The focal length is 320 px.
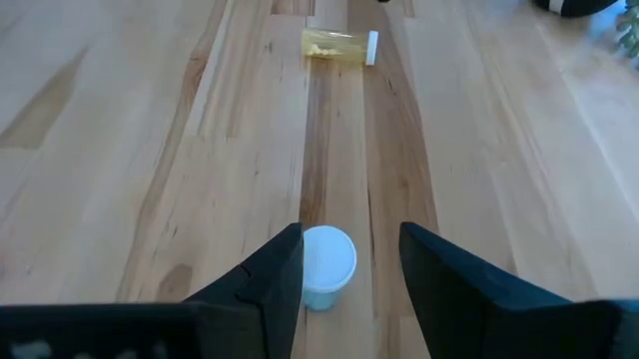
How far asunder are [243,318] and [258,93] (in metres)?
0.232

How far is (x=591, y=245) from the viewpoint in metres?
0.205

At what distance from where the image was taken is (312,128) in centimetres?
24.3

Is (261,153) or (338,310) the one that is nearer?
(338,310)

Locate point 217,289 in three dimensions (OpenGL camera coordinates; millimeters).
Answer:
(-21, -22, -63)

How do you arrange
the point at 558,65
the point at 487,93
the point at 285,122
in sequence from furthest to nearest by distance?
the point at 558,65
the point at 487,93
the point at 285,122

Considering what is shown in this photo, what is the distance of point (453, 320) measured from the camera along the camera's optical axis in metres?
0.071

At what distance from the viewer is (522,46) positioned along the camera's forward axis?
30.8 centimetres

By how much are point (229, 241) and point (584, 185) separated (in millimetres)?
247

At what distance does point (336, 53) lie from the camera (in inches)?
11.17

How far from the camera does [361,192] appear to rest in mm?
216

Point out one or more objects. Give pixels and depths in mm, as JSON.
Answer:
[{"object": "yellow bottle", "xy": [339, 45], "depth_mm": 282}, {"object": "cap", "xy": [326, 261], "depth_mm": 128}]

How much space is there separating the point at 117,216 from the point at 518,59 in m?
0.349

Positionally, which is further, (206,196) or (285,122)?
(285,122)

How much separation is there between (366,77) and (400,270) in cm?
16.4

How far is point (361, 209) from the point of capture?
210 mm

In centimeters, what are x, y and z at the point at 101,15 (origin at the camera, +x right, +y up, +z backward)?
(-21.2, 15.5, -30.2)

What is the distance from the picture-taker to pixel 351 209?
0.210 m
